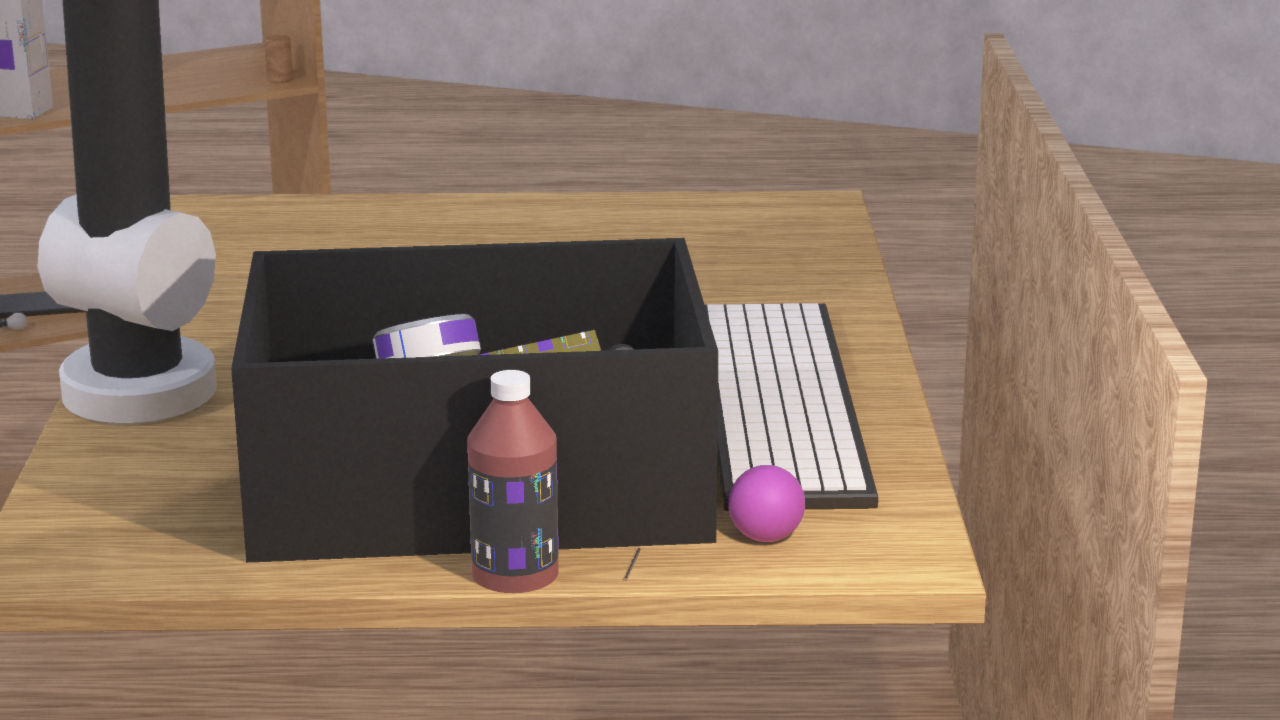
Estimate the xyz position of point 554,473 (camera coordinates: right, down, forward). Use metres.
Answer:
(-0.066, 0.088, 1.811)

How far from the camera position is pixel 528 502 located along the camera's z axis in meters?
1.796

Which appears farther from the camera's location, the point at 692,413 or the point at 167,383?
the point at 167,383

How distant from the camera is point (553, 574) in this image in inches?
72.45

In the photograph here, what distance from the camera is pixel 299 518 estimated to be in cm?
186.1

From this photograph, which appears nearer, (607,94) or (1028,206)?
(1028,206)

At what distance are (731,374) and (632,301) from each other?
5.77 inches

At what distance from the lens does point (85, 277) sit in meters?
2.080

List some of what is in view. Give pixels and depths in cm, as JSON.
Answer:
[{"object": "can", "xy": [429, 338], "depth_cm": 187.9}, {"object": "bottle", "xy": [513, 491], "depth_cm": 179.0}]

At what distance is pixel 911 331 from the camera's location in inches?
156.99

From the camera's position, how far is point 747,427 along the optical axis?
6.782 ft

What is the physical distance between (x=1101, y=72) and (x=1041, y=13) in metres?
0.176

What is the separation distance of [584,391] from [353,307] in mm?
314

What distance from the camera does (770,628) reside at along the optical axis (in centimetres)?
305.4

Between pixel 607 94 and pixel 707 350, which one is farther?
pixel 607 94

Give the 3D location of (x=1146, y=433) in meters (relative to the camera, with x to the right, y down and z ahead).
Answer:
(0.404, 0.059, 1.859)

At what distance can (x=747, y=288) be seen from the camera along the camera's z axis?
7.952ft

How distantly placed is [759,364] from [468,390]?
44.4 centimetres
